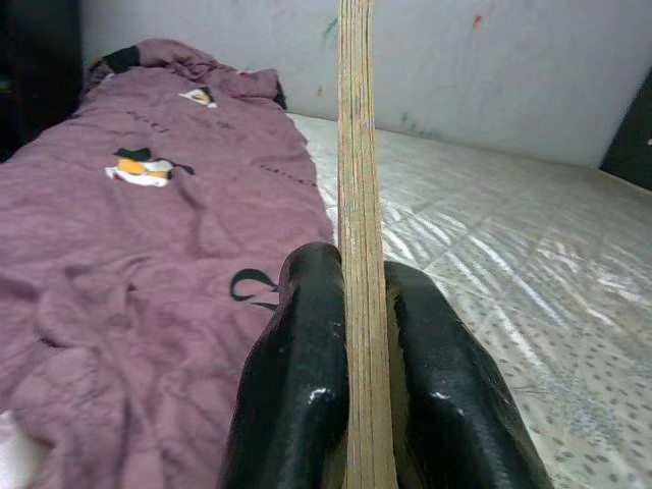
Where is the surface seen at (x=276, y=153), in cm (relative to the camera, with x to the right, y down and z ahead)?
(-9.5, -16.3, 75.0)

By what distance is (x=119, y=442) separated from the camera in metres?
0.15

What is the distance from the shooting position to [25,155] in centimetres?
54.7

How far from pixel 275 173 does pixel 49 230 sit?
1.166 feet

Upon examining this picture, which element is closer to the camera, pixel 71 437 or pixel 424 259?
pixel 71 437

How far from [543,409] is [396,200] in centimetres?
46.3

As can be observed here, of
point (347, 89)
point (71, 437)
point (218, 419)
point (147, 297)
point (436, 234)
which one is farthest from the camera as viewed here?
point (436, 234)

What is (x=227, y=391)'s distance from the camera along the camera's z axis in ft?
0.68

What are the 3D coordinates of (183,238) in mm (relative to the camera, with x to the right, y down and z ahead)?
(-143, -5, 408)

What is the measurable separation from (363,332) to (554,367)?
0.39 m

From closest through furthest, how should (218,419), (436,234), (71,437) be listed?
(71,437) → (218,419) → (436,234)

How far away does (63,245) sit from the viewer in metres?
0.36

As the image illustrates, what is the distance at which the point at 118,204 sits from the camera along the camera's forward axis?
1.510 feet

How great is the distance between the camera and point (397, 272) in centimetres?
8.4

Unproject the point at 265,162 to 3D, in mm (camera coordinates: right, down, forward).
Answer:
(-108, -137, 703)

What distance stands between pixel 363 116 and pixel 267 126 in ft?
2.74

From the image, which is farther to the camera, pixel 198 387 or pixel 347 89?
pixel 198 387

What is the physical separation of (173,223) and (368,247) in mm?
392

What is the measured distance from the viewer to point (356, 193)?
0.09 meters

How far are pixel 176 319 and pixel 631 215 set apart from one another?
1192 millimetres

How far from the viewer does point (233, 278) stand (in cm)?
34.0

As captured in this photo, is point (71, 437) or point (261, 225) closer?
point (71, 437)

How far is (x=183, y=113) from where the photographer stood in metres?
0.84
